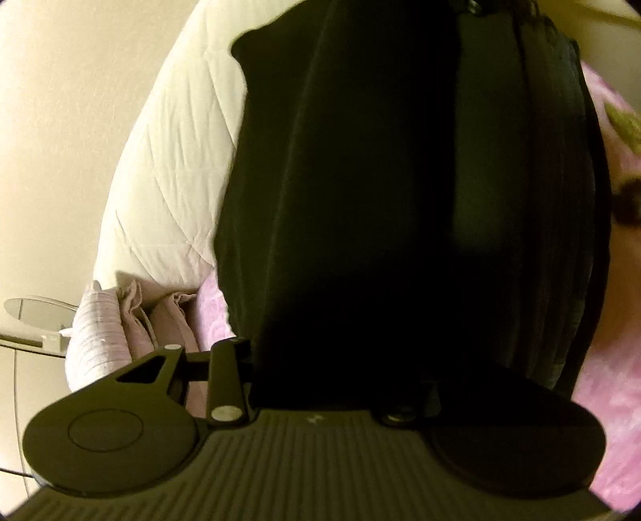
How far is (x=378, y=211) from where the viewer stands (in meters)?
0.084

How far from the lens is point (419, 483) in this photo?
0.043 meters

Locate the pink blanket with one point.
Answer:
(609, 385)

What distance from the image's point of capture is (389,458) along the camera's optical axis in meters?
0.051

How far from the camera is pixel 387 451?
2.11 inches

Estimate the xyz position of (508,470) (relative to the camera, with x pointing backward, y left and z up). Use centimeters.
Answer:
(-3.9, -3.8, -4.1)

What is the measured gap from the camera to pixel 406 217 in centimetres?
8.4

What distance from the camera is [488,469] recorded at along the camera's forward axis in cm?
4.2

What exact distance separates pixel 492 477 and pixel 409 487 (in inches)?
0.68

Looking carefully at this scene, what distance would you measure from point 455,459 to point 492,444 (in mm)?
10

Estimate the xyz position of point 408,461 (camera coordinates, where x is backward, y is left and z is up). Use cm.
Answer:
(-5.0, -1.9, -4.1)

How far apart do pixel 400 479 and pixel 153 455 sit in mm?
51

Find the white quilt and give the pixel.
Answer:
(172, 168)

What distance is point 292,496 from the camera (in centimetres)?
4.2

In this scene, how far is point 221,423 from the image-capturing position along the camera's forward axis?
62 millimetres
